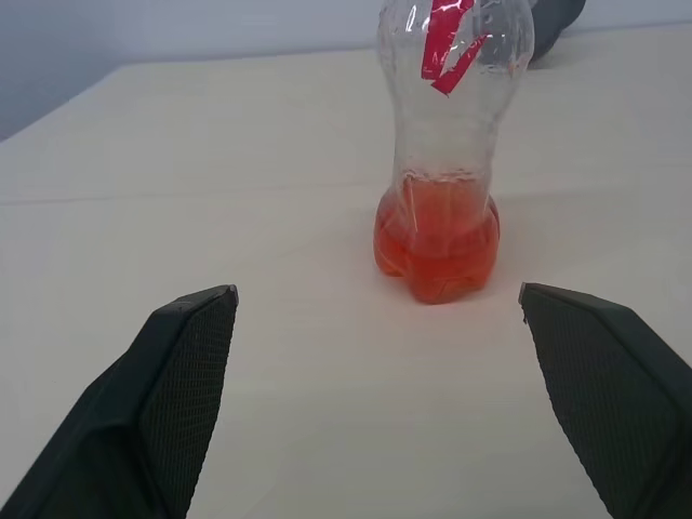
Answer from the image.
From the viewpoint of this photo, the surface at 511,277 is 8 inches away.
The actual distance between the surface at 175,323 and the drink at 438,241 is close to 6 inches.
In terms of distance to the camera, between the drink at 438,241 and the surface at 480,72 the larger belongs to the drink at 438,241.
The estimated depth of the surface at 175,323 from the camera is 3 inches.
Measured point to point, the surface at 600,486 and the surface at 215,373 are 3 inches apart.
